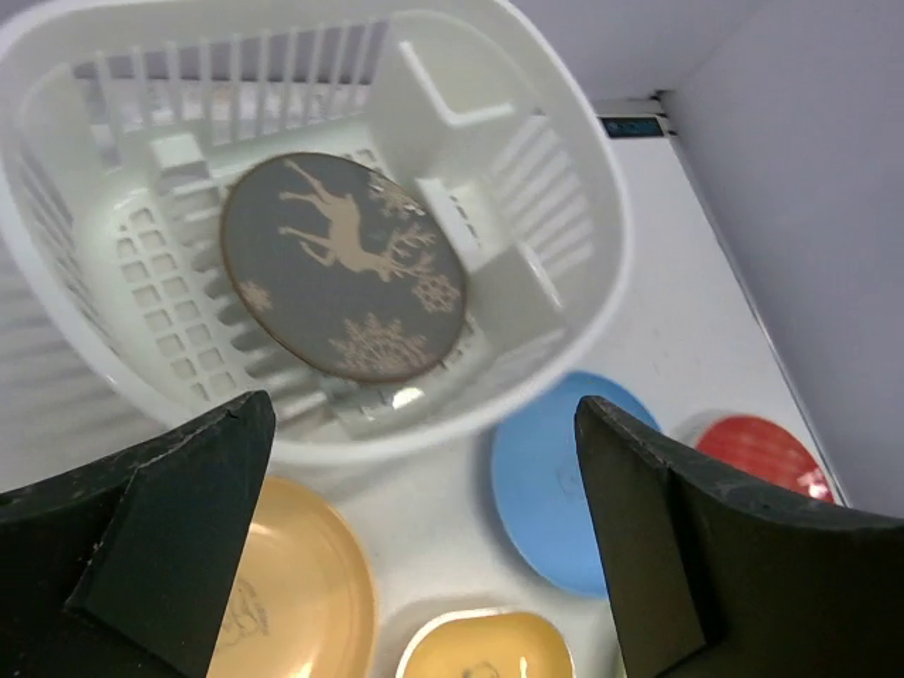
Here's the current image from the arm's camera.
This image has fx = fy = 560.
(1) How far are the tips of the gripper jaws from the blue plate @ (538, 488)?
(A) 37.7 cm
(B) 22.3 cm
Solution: A
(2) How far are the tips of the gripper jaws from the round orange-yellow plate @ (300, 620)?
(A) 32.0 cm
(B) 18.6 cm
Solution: A
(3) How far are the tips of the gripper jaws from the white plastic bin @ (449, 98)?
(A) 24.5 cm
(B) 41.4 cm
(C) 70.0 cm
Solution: B
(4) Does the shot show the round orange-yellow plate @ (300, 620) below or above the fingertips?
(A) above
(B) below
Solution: B
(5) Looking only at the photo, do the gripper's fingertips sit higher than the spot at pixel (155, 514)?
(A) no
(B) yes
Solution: B
